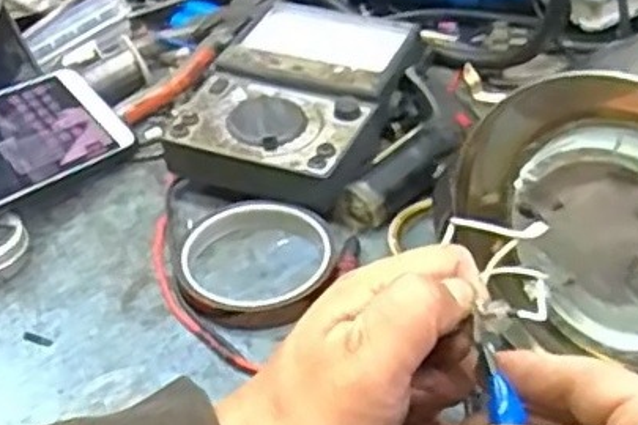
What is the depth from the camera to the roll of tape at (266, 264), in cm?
48.2
